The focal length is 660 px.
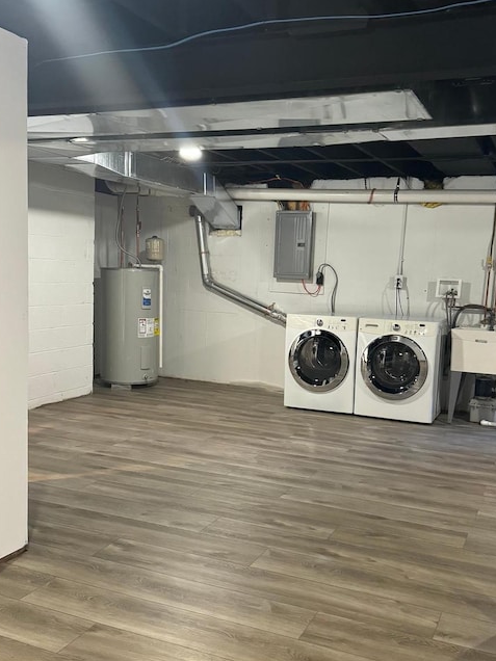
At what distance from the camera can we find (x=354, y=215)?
6598 mm

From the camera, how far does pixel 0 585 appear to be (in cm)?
266

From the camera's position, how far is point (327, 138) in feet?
12.8

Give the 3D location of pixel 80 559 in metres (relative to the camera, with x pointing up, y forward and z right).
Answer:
(-1.02, 2.91, -0.75)

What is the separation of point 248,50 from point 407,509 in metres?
2.49

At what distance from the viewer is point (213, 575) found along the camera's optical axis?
2804 mm

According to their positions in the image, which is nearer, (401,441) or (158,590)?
(158,590)

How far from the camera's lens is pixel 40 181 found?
5775 mm

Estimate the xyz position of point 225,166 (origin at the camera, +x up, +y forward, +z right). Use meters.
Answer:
(1.54, 6.32, -0.22)

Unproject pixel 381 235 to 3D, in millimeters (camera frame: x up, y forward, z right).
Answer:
(927, 6498, 1301)

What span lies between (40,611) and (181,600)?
0.54 m

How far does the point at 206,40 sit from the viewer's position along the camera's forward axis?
2911mm

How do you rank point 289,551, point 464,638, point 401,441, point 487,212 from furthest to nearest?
point 487,212 → point 401,441 → point 289,551 → point 464,638

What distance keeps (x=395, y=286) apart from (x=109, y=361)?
9.74 feet

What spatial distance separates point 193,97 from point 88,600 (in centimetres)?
219

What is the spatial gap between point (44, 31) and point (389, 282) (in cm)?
418

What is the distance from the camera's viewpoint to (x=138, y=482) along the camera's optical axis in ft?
12.9

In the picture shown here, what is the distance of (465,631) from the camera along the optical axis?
2418 mm

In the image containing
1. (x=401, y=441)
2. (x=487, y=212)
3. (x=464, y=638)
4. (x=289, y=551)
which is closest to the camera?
(x=464, y=638)

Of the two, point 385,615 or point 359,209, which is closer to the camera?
point 385,615

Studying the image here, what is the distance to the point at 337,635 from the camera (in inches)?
92.9

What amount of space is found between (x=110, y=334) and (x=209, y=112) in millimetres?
3702

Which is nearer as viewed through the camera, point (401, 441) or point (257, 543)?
point (257, 543)
